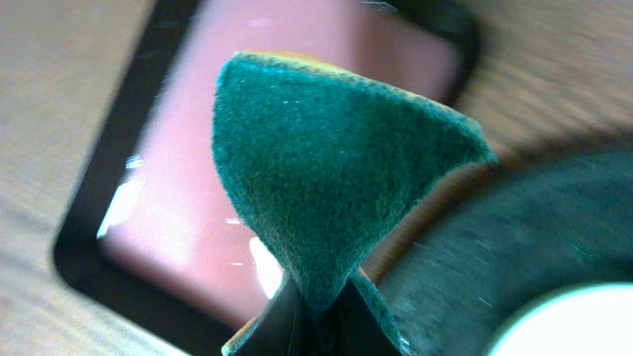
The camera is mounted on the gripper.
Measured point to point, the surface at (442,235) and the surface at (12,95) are 337 millimeters apart.
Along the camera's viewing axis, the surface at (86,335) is 265 millimeters out.
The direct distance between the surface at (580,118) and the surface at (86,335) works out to 411 millimeters.
